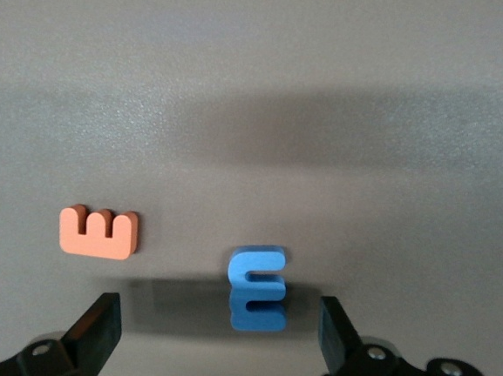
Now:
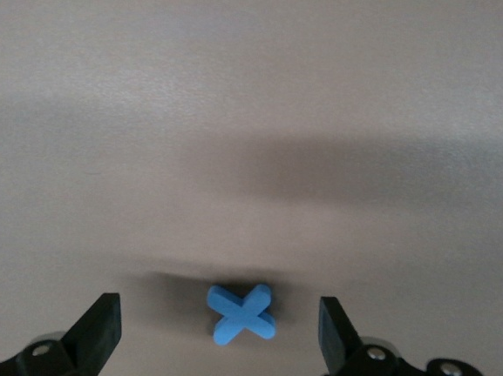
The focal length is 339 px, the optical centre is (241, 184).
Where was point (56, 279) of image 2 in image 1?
out of view
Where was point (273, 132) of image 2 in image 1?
[244, 373]
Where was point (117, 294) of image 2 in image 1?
on the gripper
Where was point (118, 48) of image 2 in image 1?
[82, 303]
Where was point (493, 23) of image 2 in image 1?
[450, 269]
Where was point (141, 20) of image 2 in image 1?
[102, 278]
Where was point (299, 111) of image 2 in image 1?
[268, 354]
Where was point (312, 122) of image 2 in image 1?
[281, 362]
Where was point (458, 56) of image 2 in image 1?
[419, 299]
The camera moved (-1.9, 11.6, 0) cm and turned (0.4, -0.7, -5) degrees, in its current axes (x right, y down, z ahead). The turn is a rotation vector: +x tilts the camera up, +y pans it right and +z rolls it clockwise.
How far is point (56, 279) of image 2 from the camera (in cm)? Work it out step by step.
Match in image 1: out of view, so can't triangulate
Estimated depth ≈ 18.2 cm
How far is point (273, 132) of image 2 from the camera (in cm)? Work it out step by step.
Match in image 1: (244, 373)
Lens distortion: small
Corrected for the turn = (244, 373) rotated by (-0.4, 0.7, 5) degrees = (232, 376)
Parallax in y = 376 − 132 = 244 px
Pixels from centre = 376 − 184 = 192 px
Depth = (focal length × move down − pixels from centre × move ahead) / parallax = (339 × 11.6 − 192 × 0) / 244 = (3932.4 − 0) / 244 = 3932.4 / 244 = 16.1 cm
